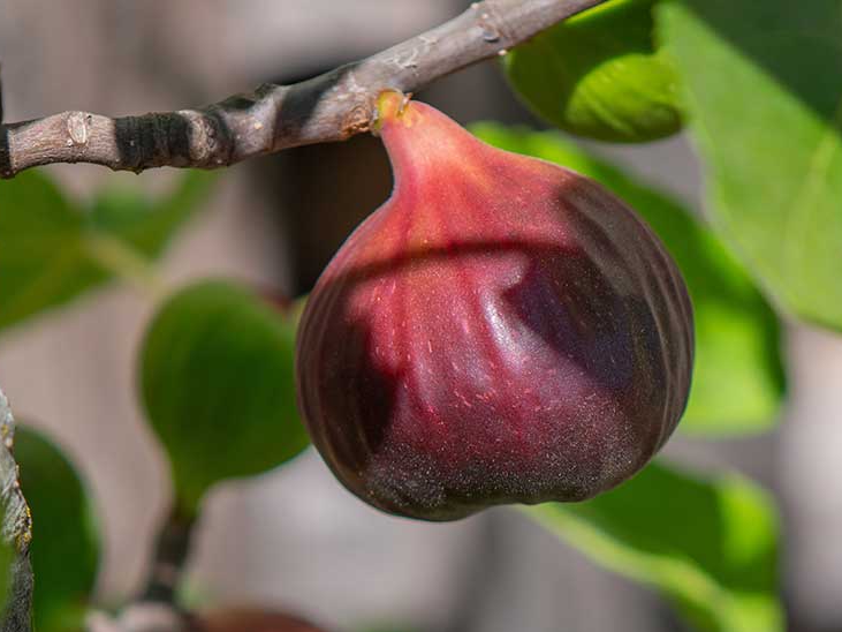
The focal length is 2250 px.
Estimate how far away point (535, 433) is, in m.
0.258
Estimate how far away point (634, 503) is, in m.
0.378
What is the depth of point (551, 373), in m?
0.255
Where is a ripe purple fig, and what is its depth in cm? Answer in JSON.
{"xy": [491, 332], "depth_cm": 25.2}
